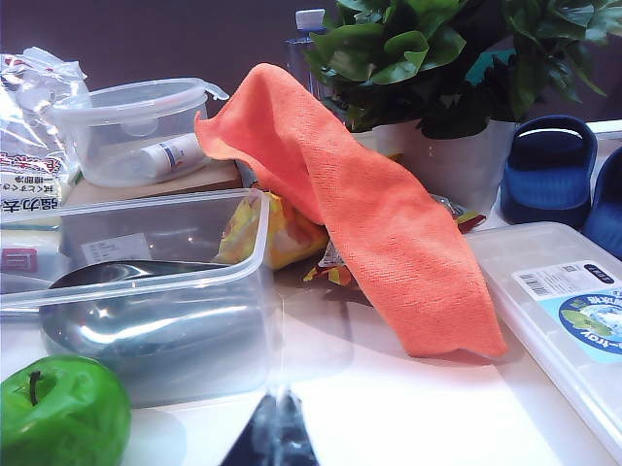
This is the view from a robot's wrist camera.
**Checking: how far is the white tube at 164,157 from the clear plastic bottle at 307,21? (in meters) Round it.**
The real-world distance between the white tube at 164,157 and the clear plastic bottle at 307,21 is approximately 0.21m.

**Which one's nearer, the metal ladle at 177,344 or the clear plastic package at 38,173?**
Between the clear plastic package at 38,173 and the metal ladle at 177,344, the nearer to the camera turns out to be the metal ladle.

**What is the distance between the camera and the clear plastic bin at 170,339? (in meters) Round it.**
From where the picture was taken, the clear plastic bin at 170,339 is about 0.28m away.

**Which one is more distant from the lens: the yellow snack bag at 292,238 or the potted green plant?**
Depth comparison of the yellow snack bag at 292,238 and the potted green plant: the farther is the yellow snack bag.

